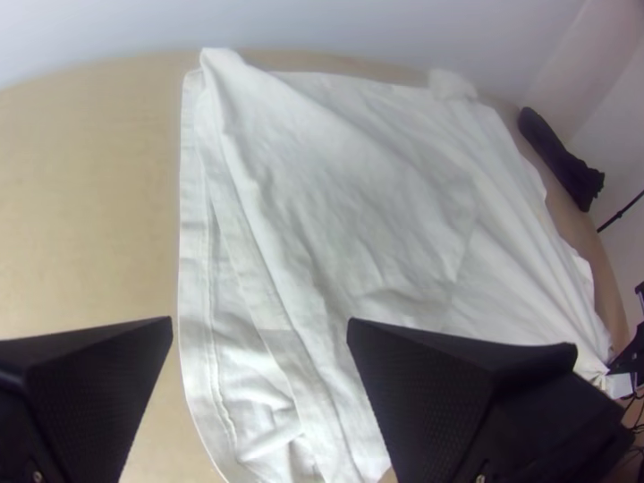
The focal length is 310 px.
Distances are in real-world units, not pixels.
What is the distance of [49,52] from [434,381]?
22.81 inches

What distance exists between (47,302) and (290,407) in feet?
0.58

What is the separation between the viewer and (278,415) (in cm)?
16.5

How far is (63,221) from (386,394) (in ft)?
0.77

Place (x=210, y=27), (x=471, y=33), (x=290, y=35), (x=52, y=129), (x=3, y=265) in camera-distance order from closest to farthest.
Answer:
(x=3, y=265) → (x=52, y=129) → (x=210, y=27) → (x=290, y=35) → (x=471, y=33)

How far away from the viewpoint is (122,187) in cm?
20.0

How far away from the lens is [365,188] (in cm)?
28.0

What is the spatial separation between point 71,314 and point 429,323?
263mm

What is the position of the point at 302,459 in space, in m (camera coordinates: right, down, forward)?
(-0.005, 0.133, 0.156)

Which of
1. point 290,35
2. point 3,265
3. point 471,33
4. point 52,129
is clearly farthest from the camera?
point 471,33

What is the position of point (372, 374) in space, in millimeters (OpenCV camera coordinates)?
(18, 43, 93)

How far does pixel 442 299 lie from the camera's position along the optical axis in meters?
0.25

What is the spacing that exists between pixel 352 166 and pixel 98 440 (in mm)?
282

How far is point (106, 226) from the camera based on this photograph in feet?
0.60

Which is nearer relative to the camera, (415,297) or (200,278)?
(200,278)

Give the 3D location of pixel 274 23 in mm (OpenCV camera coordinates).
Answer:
(-60, -366, 421)

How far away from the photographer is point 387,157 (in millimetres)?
318

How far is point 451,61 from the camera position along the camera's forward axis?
0.63 metres

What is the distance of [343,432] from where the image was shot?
17.2cm

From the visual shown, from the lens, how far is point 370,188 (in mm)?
283

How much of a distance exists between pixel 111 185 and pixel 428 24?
0.66 meters

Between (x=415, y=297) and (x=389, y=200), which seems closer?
(x=415, y=297)

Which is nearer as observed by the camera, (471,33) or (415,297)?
(415,297)
